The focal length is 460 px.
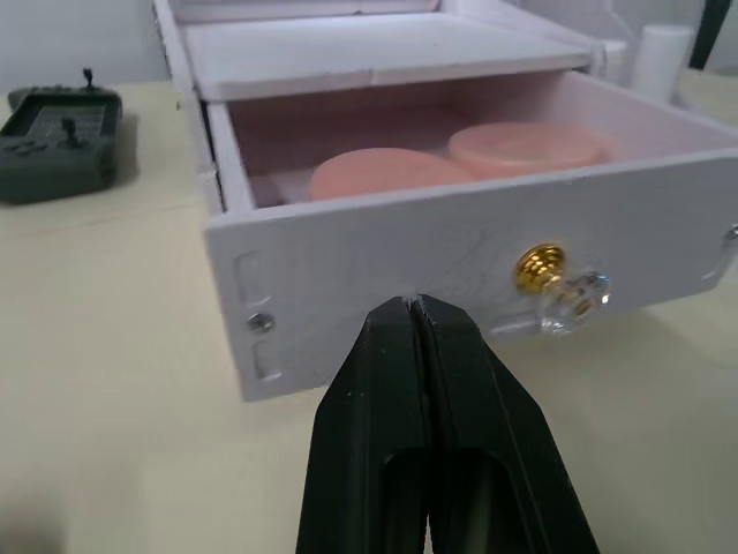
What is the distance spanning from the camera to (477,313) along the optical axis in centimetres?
10.9

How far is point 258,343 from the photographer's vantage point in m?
0.10

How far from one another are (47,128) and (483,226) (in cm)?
43.4

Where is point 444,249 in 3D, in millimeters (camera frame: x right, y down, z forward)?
(16, -5, 96)

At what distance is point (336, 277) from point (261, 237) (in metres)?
0.02

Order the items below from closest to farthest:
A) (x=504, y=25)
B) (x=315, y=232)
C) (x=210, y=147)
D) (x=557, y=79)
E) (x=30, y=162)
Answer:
(x=315, y=232)
(x=210, y=147)
(x=557, y=79)
(x=504, y=25)
(x=30, y=162)

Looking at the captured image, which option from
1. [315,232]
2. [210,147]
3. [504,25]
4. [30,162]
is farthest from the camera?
[30,162]

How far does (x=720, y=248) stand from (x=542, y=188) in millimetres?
68

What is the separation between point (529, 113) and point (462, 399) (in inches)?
6.40

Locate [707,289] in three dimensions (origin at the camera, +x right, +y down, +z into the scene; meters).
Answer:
(0.101, 0.005, 0.133)

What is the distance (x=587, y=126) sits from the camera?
16.5cm

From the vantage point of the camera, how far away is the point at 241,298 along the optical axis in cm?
9.0

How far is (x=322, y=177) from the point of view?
0.14 m

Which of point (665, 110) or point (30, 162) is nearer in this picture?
point (665, 110)

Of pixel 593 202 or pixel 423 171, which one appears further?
pixel 423 171

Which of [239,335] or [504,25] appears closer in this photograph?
[239,335]

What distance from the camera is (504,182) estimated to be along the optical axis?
94 millimetres

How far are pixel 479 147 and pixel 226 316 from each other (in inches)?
4.20

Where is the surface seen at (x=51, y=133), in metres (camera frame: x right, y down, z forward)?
(-0.267, -0.118, 0.382)

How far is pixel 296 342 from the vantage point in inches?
3.90

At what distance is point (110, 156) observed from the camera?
1.105 ft

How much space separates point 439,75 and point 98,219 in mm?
256

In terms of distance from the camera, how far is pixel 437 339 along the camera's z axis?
0.08m
